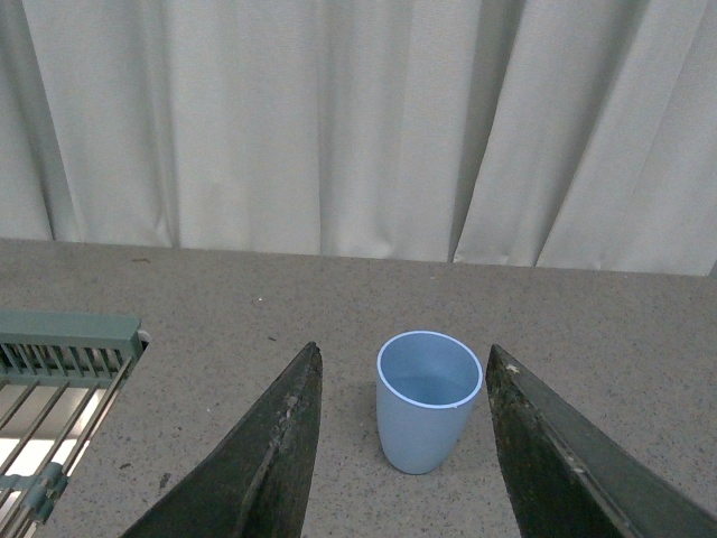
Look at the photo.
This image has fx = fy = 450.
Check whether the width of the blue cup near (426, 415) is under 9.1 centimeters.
Yes.

